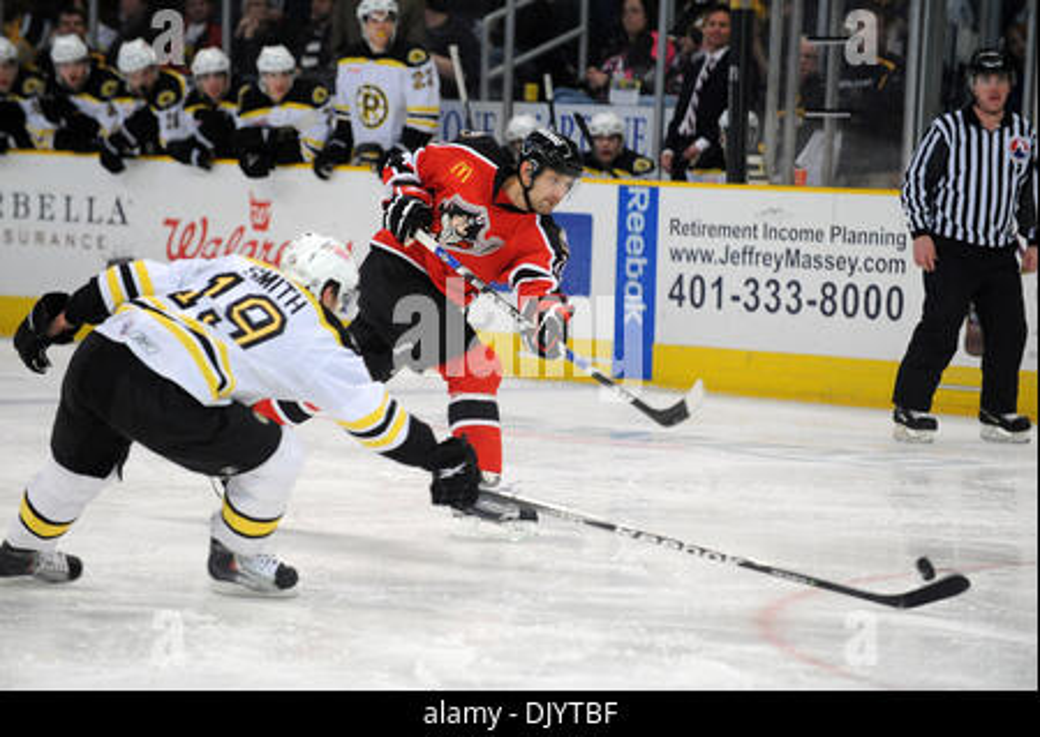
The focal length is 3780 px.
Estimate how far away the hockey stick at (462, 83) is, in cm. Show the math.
Opposite edges: (452, 44), (469, 132)
Physical span ≈ 39.9 cm
Apparent span = √((469 − 452)² + (132 − 44)²) = 90 px
Distance = focal length × physical span / apparent span = 3780 × 39.9 / 90 = 1675.8 cm
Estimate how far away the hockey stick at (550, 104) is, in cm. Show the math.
Opposite edges: (546, 72), (553, 129)
Physical span ≈ 25.3 cm
Apparent span = √((553 − 546)² + (129 − 72)²) = 57 px
Distance = focal length × physical span / apparent span = 3780 × 25.3 / 57 = 1677.8 cm
